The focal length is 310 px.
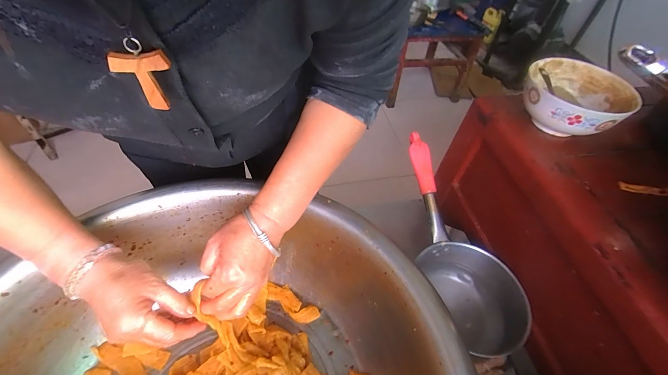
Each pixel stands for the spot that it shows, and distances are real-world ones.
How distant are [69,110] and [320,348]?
1.352ft

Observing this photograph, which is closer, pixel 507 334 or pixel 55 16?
pixel 55 16

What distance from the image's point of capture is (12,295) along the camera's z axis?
0.34 meters

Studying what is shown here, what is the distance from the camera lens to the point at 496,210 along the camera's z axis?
0.49 m

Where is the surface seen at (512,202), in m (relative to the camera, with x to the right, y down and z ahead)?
(0.262, 0.023, 0.448)

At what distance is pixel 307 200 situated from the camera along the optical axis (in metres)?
0.38

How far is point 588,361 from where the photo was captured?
358mm

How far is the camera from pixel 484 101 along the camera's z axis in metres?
0.48

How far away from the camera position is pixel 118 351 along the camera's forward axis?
0.43m

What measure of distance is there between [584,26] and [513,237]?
2179 millimetres

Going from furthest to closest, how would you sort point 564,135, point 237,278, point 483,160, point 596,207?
1. point 483,160
2. point 564,135
3. point 596,207
4. point 237,278

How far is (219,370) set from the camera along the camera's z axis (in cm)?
39.8

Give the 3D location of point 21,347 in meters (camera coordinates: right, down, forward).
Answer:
(-0.366, 0.188, 0.358)

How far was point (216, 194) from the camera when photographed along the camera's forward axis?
432 mm

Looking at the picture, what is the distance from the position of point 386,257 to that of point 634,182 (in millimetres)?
324

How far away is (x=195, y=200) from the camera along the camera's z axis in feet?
1.41

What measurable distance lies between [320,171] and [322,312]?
246 mm

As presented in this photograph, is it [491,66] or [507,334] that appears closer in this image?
[507,334]

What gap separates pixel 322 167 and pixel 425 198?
22.0cm

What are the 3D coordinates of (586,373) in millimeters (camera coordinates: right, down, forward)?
(298, 221, 362)

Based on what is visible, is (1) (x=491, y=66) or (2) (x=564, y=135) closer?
(2) (x=564, y=135)

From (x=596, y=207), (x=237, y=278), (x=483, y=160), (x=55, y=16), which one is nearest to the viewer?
(x=55, y=16)

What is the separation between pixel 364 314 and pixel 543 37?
2026mm
